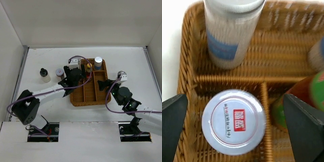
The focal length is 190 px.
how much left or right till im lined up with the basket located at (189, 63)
2.4 in to the left
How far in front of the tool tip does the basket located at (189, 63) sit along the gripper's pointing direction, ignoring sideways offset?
3.3 in
